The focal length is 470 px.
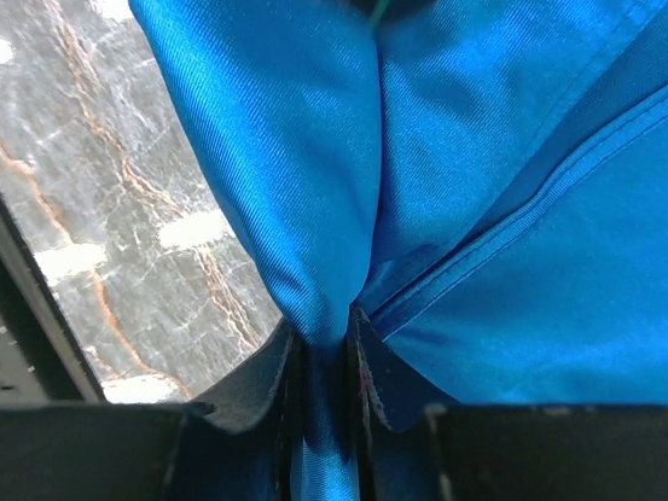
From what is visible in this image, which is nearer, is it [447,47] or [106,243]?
[447,47]

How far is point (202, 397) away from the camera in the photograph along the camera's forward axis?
82mm

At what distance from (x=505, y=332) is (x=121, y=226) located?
0.128 meters

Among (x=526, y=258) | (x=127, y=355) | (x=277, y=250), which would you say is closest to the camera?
(x=277, y=250)

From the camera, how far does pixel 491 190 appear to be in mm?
128

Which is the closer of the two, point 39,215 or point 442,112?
point 442,112

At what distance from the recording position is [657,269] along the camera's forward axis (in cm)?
14.0

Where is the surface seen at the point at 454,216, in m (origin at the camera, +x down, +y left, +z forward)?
(-0.009, -0.033, 0.130)

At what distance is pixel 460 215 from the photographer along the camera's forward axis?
13.0 cm

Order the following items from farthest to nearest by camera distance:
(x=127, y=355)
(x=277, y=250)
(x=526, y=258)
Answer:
(x=127, y=355), (x=526, y=258), (x=277, y=250)

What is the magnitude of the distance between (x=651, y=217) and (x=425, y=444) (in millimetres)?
128

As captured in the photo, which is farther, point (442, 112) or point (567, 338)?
point (567, 338)

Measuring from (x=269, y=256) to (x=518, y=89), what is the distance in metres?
0.074

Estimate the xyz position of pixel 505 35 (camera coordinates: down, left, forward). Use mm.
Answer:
(-52, -41, 113)

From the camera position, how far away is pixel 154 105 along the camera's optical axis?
0.444 ft

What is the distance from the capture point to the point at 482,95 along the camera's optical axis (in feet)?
0.388

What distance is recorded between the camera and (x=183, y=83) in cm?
9.9

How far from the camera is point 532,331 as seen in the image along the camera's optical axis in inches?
5.91

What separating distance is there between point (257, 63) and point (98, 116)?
6.6 cm

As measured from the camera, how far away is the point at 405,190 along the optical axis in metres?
0.126

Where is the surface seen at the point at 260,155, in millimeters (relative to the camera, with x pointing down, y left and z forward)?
(-21, 16, 103)

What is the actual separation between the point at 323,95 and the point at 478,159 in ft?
0.148

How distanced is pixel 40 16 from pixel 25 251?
2.98 inches
